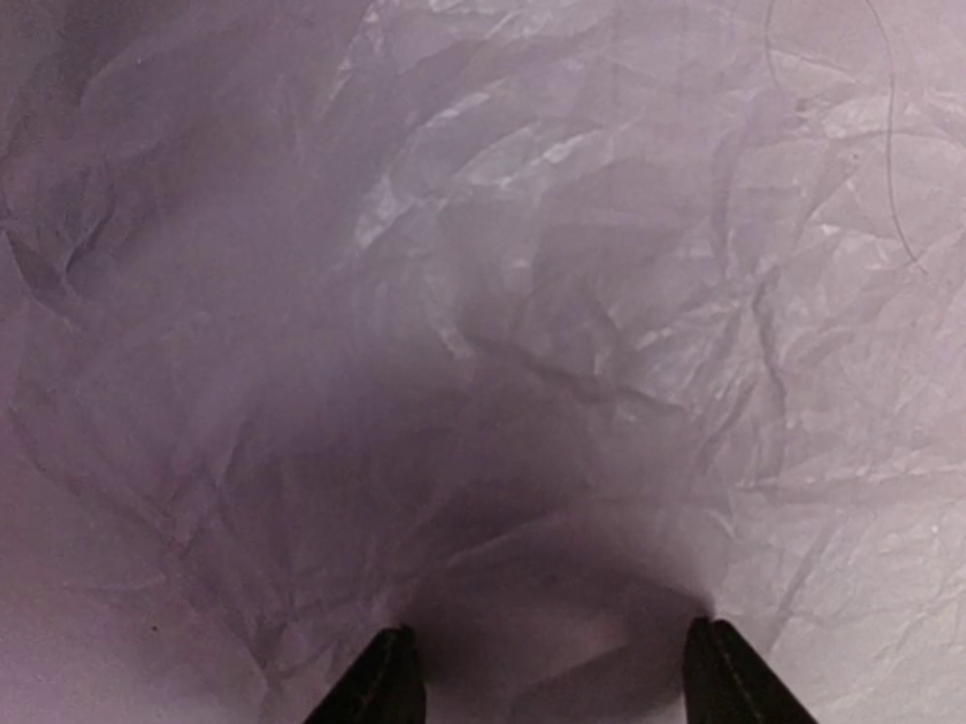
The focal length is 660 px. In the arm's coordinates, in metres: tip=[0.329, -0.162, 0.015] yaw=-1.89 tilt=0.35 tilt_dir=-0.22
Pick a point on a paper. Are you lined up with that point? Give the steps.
Paper: at (532, 251)
Going straight down, the gripper lands at: (555, 656)
Error right in the image ≈ -0.002 m
Error up in the image ≈ 0.061 m
Image right, in the arm's axes = (cos(yaw), sin(yaw)) = (cos(-1.89), sin(-1.89)) = (-0.314, -0.949)
Image up, in the arm's axes = (-sin(yaw), cos(yaw)) = (0.949, -0.314)
Move = error right * image right + error up * image up = -0.002 * (-0.314, -0.949) + 0.061 * (0.949, -0.314) = (0.059, -0.017) m
Goal = tip + move = (0.329, -0.162) + (0.059, -0.017) = (0.388, -0.179) m
Length of the move = sqrt(0.059^2 + (-0.017)^2) = 0.061 m
Lined up (within 0.02 m)? 0.061 >= 0.02, so no
